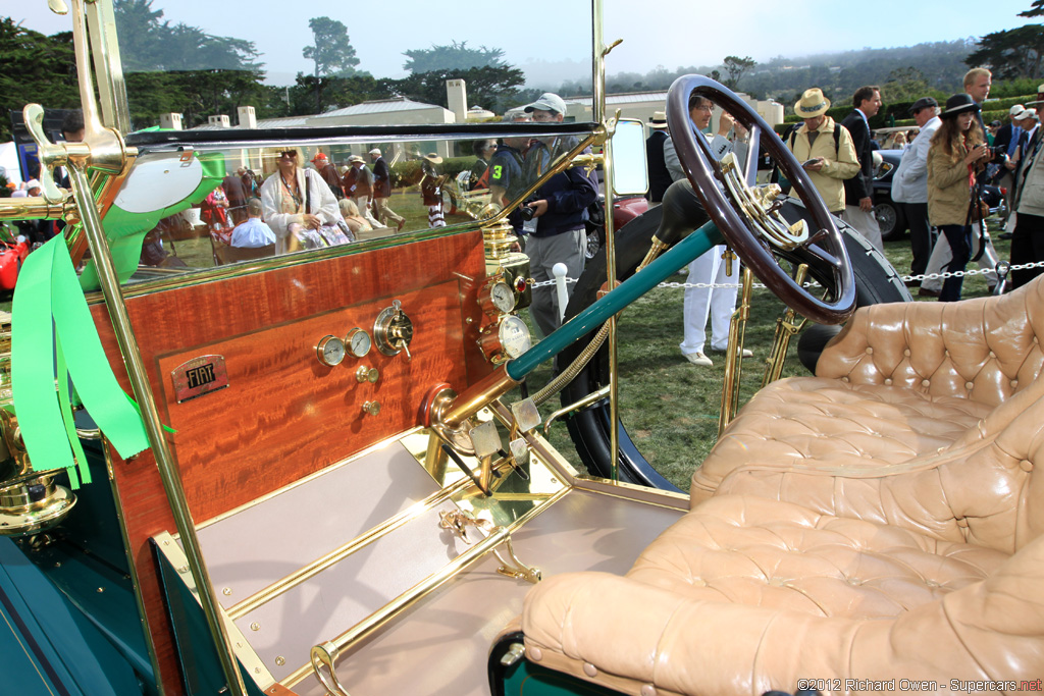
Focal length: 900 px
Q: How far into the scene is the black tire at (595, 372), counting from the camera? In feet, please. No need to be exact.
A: Seen from the camera, the black tire at (595, 372) lies at a depth of 7 feet.
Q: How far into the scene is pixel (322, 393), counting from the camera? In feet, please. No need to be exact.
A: Seen from the camera, pixel (322, 393) lies at a depth of 5 feet.
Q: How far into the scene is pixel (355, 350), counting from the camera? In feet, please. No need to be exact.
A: Seen from the camera, pixel (355, 350) lies at a depth of 5 feet.
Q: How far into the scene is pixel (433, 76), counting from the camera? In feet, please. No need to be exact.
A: Seen from the camera, pixel (433, 76) lies at a depth of 5 feet.
